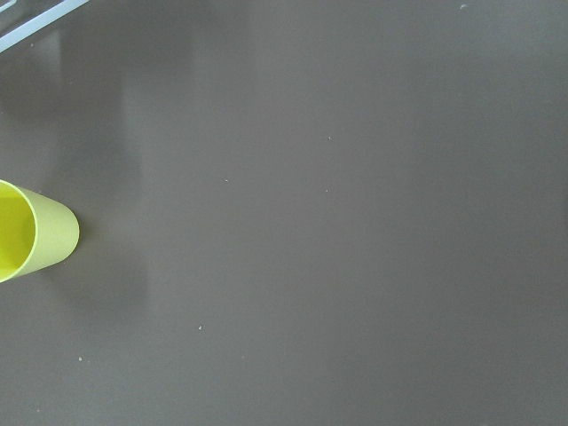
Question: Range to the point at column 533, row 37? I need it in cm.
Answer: 36.9 centimeters.

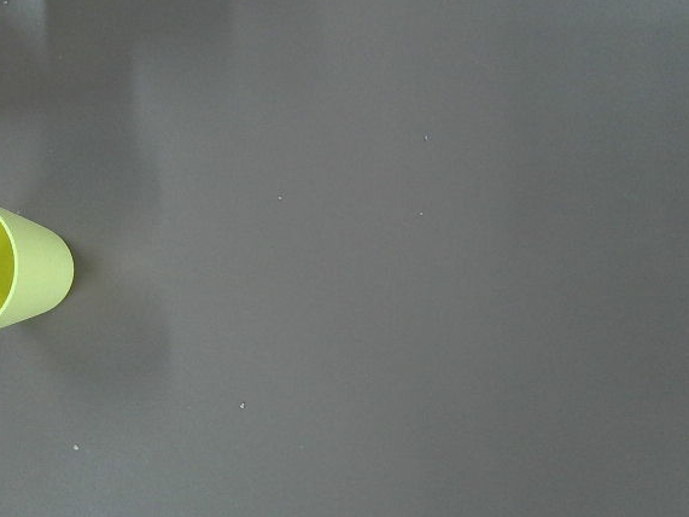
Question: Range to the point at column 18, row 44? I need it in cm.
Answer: 36.4 centimeters.

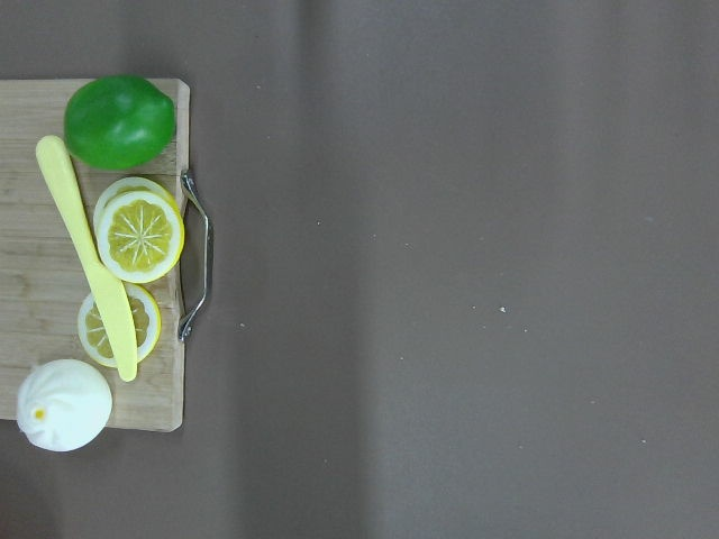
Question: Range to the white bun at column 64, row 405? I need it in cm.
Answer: 32.5 centimeters.

